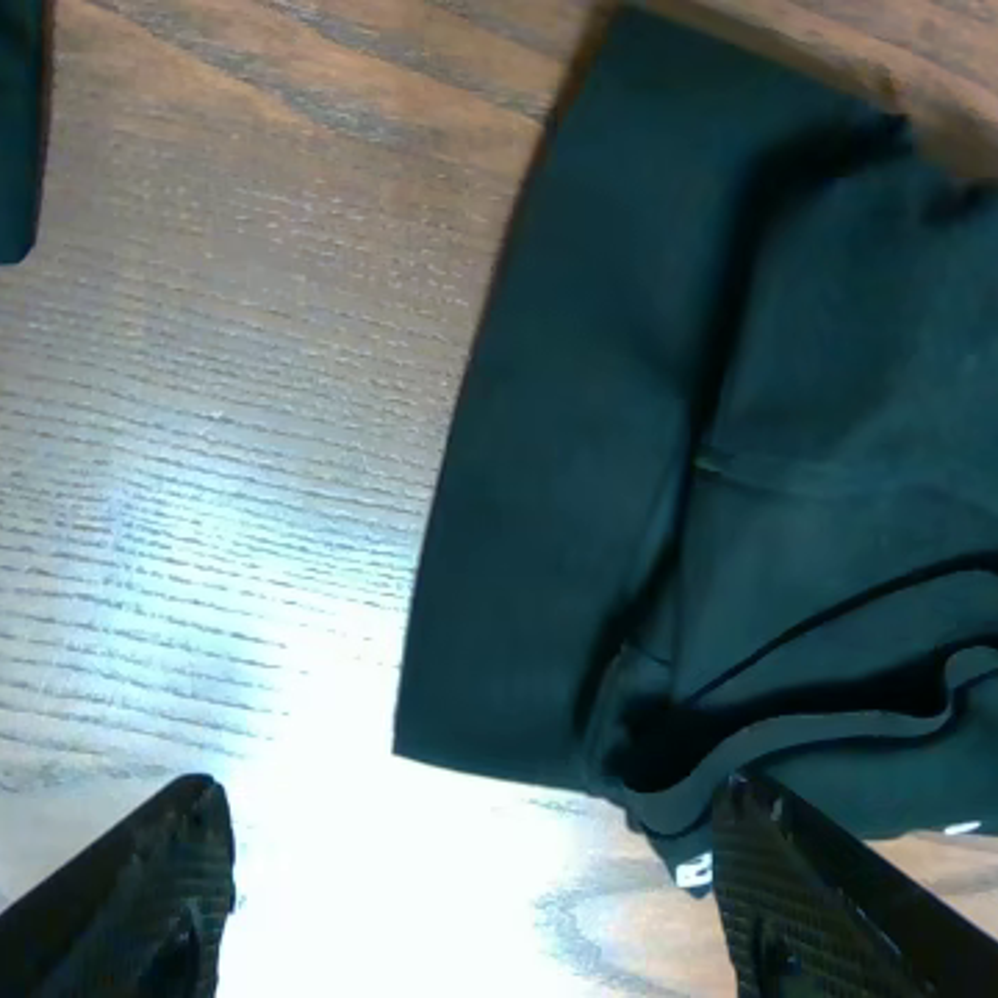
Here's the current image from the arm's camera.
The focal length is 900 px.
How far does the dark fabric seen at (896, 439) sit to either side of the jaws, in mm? Right 117 mm.
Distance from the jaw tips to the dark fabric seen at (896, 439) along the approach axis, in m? About 0.159 m.
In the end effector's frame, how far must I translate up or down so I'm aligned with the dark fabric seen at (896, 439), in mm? Down 21 mm.
